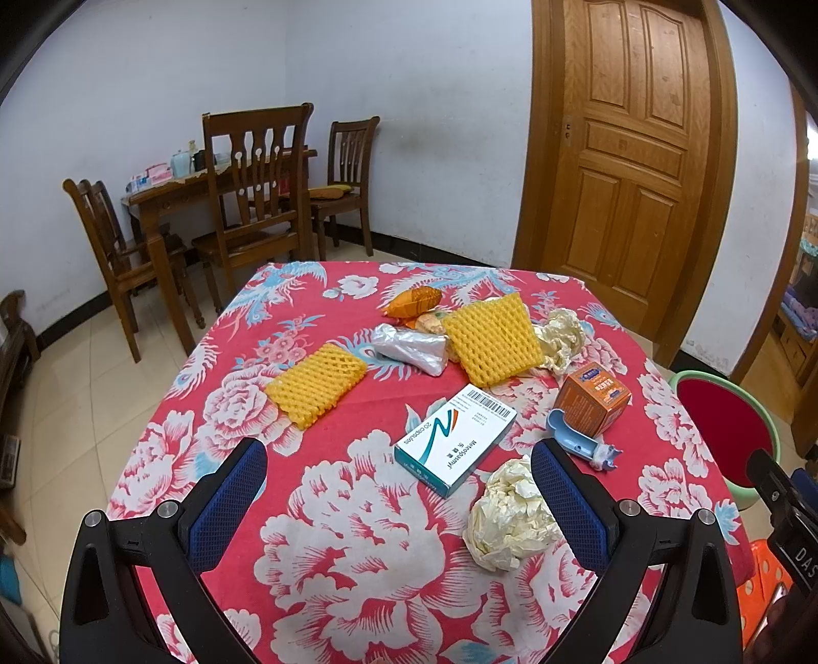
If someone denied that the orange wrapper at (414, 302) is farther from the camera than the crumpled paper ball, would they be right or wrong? wrong
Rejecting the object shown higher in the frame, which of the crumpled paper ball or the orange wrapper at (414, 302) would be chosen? the crumpled paper ball
